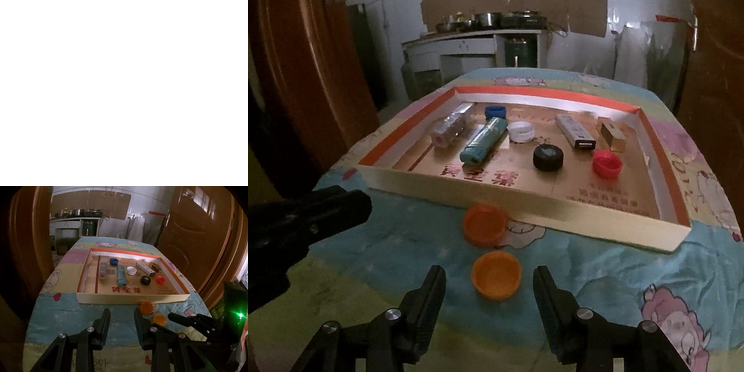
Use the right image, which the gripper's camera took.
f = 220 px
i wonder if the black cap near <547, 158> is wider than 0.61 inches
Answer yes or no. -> yes
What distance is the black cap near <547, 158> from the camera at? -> 7.8 inches
